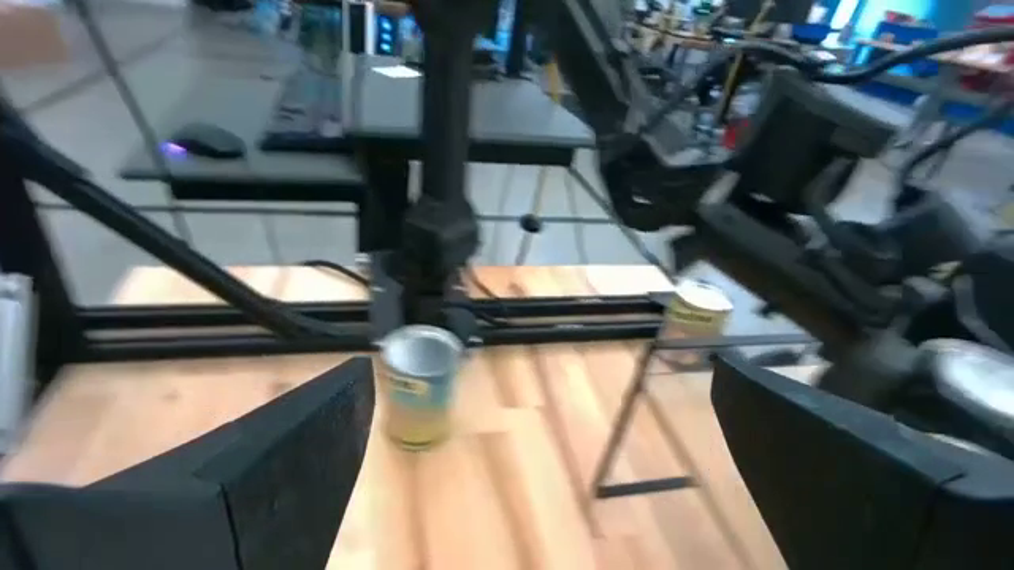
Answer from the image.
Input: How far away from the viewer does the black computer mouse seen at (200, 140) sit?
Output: ~830 mm
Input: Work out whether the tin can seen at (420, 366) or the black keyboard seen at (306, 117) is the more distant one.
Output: The black keyboard
